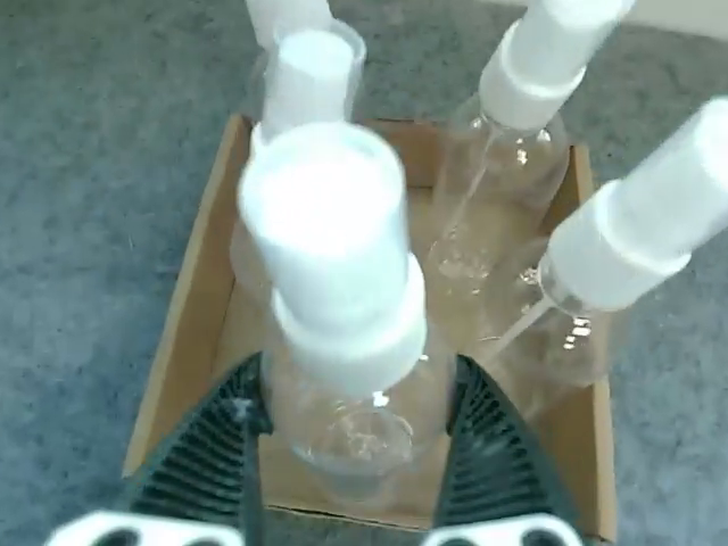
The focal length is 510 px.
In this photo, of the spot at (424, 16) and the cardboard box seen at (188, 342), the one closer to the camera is the cardboard box seen at (188, 342).
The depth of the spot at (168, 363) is 17.5 cm.
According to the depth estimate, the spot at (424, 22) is 30.2 cm from the camera.
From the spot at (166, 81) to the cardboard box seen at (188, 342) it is 16.9 cm.
